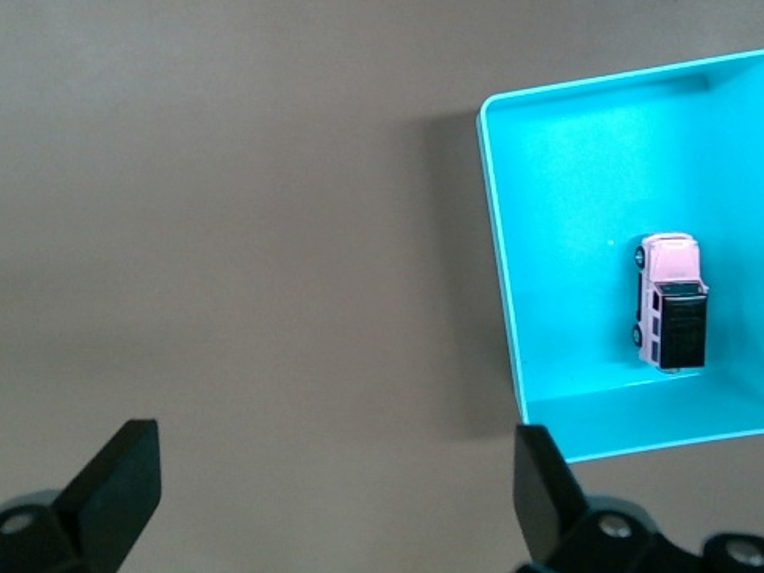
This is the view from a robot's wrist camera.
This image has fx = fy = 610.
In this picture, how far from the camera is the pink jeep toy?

Roughly 52.1 centimetres.

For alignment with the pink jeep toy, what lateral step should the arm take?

Right: 26.2 centimetres.

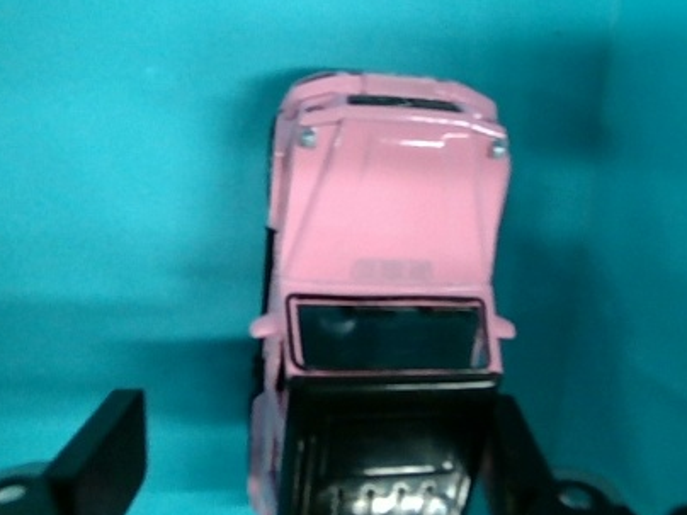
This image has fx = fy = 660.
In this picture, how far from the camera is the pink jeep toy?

Roughly 13.0 centimetres.

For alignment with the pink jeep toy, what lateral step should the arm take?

Right: 1.5 centimetres.

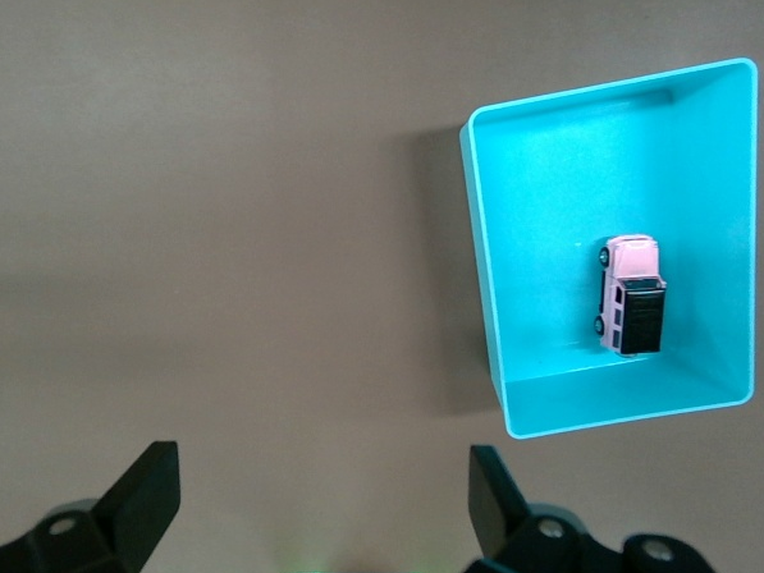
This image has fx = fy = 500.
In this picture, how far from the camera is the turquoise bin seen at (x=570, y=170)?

Roughly 49.5 centimetres.

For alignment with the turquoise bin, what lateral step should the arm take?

Right: 22.4 centimetres.

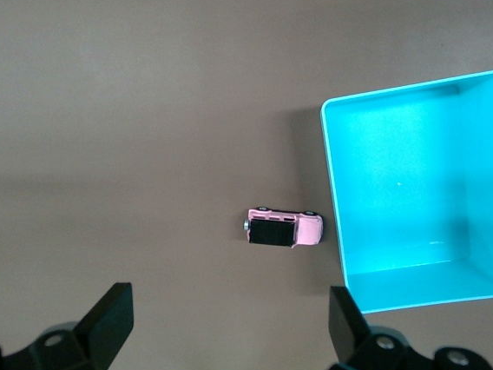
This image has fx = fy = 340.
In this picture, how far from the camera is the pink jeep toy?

Roughly 53.4 centimetres.

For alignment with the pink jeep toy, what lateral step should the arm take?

Right: 4.6 centimetres.

